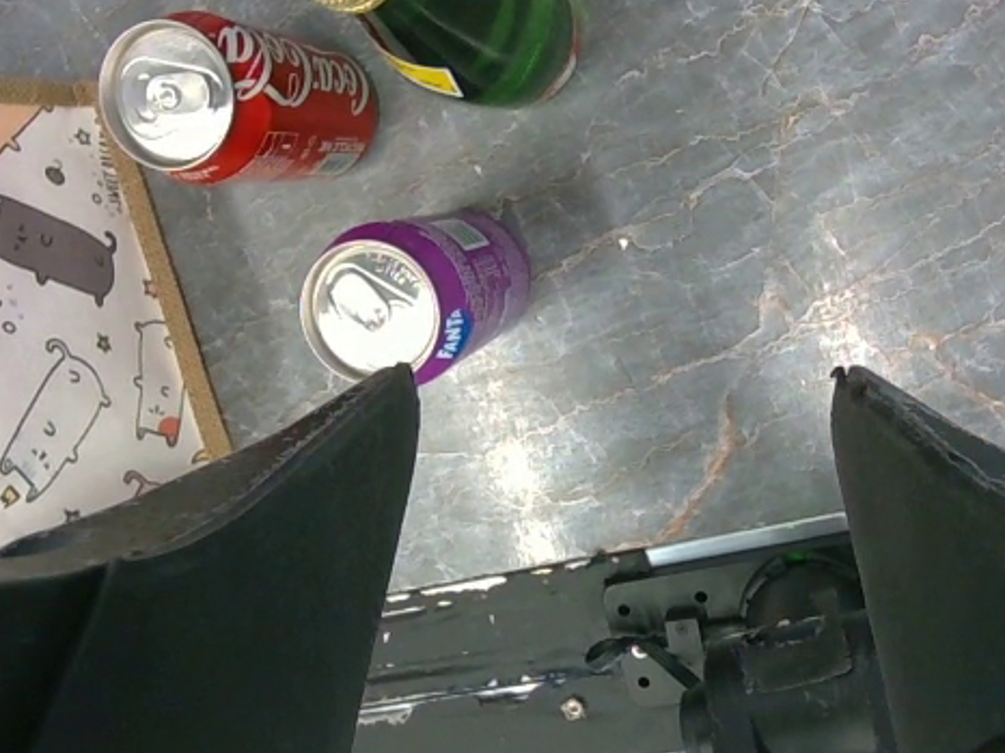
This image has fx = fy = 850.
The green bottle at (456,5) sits 26 cm from the camera.
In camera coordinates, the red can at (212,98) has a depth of 30 cm.
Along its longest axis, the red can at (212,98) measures 11 cm.
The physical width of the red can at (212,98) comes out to 6 cm.
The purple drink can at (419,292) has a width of 6 cm.
